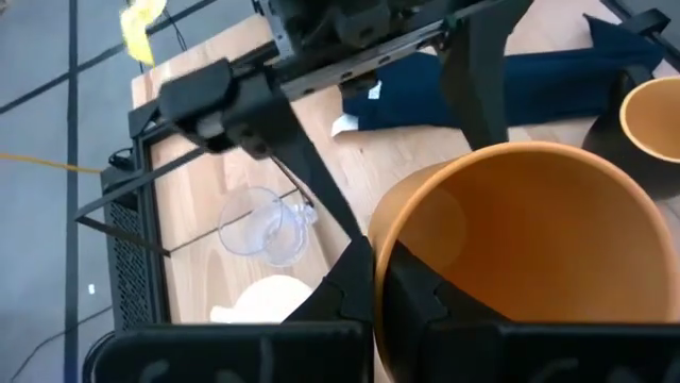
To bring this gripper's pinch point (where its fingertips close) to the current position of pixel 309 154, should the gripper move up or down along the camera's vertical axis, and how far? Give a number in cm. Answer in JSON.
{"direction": "up", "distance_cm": 3.7}

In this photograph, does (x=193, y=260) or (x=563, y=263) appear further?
(x=193, y=260)

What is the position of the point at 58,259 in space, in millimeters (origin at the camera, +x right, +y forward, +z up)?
(-1444, 1732, -327)

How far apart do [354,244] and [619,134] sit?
336 millimetres

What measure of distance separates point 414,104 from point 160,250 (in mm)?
395

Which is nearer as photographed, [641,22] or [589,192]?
[589,192]

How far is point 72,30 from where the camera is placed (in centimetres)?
253.7

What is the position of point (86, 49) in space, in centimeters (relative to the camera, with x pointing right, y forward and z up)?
(-180.0, 239.3, 102.2)

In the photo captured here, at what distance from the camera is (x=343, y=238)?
0.450 m

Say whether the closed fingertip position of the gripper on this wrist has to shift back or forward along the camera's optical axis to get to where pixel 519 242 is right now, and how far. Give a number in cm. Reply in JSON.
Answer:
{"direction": "forward", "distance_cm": 2.6}

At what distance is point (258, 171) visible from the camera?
0.519m

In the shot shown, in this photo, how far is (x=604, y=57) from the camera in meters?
0.414

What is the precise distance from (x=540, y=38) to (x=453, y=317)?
547 mm

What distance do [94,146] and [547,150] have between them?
2.445 m

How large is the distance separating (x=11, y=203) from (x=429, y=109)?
2.567 metres

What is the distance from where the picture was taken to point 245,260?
0.437m

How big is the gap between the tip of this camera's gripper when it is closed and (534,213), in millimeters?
64

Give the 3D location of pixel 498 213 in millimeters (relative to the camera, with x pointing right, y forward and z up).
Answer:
(64, 140, -8)

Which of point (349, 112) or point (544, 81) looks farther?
point (349, 112)

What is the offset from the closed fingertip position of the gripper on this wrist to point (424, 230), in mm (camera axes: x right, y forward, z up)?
(28, 50, 3)

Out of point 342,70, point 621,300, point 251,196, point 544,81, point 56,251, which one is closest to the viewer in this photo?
point 621,300

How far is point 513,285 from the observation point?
13.6 centimetres

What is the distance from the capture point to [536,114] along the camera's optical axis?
43.6cm

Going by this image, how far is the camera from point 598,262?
0.108 m

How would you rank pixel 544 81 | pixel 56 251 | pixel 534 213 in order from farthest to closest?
pixel 56 251 → pixel 544 81 → pixel 534 213

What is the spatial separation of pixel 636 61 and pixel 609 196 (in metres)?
0.461

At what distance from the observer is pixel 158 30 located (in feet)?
7.353
